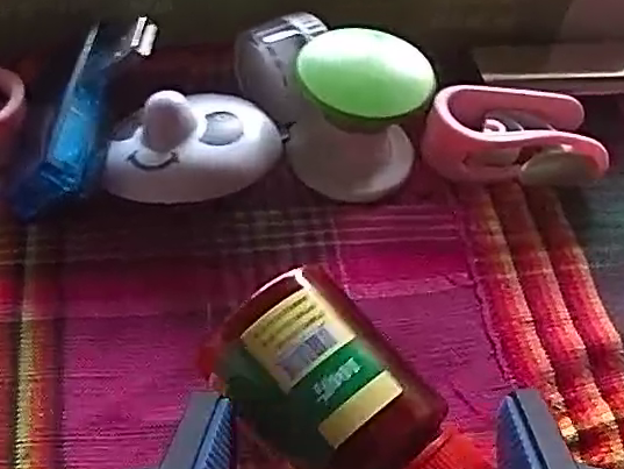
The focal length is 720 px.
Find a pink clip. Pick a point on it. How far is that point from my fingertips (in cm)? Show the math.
Where the fingertips would meet: pixel (359, 412), depth ~ 13.1 cm
Pink clip: pixel (481, 135), depth ~ 17.8 cm
Forward = object depth - fingertip depth = 17.8 - 13.1 = 4.7 cm
Right of the fingertips ~ 3.1 cm
Down from the fingertips ~ -5.7 cm
Total distance = sqrt(forward**2 + right**2 + down**2) = sqrt(4.7**2 + 3.1**2 + (-5.7)**2) = 8.0 cm
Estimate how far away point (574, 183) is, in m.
0.194
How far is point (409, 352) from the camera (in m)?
0.159
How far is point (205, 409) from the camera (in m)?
0.109
